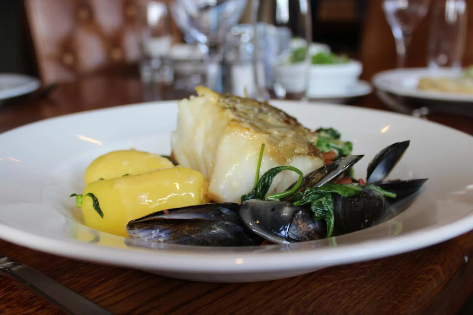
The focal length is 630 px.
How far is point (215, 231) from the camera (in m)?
0.296
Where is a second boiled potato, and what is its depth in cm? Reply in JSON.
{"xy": [124, 164], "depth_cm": 39.0}
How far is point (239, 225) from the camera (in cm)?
30.4
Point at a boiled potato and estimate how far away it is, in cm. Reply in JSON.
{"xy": [140, 197], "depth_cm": 33.5}
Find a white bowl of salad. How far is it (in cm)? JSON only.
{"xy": [319, 73], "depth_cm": 69.6}
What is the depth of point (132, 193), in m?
0.335
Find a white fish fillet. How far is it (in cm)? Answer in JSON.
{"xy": [239, 143], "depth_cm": 35.6}
